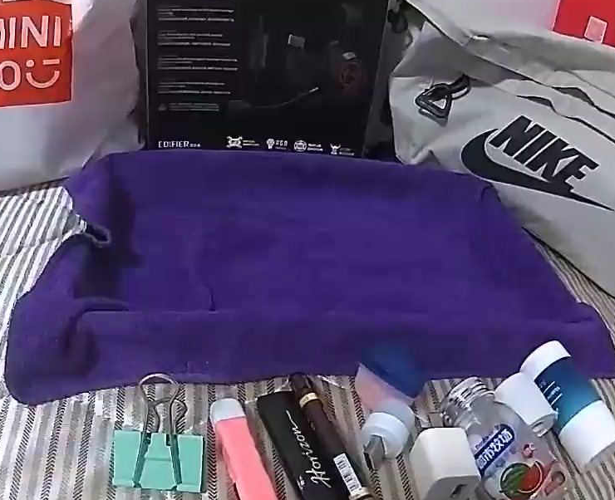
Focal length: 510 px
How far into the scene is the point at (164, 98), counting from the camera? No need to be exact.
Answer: 18 inches
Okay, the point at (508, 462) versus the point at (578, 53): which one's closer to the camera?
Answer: the point at (508, 462)
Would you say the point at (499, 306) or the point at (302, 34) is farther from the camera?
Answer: the point at (302, 34)
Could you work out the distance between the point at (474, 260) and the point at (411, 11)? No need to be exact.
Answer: 10 inches
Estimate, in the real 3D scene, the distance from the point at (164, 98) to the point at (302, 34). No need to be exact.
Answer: 5 inches
